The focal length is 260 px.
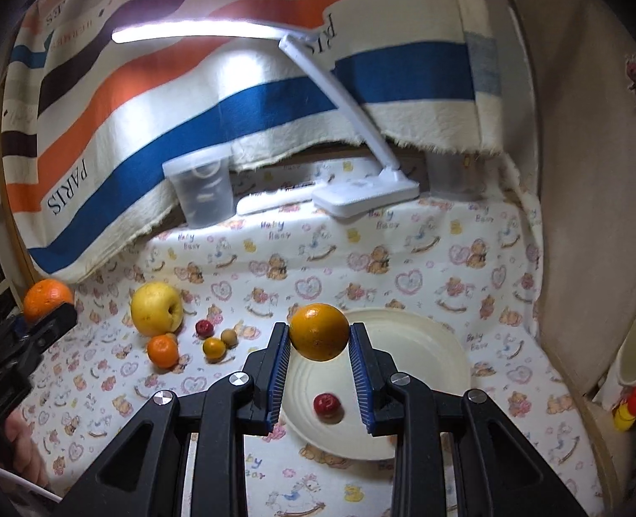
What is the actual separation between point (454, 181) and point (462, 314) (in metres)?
0.17

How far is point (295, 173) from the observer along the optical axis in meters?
0.40

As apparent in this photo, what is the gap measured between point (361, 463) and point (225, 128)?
42.5 centimetres

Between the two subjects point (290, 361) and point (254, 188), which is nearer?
point (290, 361)

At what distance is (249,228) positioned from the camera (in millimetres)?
318

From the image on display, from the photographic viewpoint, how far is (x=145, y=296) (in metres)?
0.31

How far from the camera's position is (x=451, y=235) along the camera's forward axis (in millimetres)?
290

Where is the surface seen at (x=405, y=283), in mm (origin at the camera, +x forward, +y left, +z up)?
(316, -113, -31)

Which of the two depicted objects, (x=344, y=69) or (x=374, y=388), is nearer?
(x=374, y=388)

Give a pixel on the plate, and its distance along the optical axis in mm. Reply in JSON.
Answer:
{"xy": [428, 350], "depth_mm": 258}

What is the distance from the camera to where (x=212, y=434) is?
0.161ft

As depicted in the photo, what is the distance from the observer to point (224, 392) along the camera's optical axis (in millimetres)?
67

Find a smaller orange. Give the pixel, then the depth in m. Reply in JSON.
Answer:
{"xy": [319, 332], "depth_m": 0.108}

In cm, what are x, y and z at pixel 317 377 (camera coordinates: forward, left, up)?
(25.7, 0.1, -12.8)

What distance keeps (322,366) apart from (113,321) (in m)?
0.44

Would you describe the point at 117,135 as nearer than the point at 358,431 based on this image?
No

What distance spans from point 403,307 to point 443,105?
247mm

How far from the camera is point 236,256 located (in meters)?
0.33

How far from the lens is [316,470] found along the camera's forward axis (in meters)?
0.16
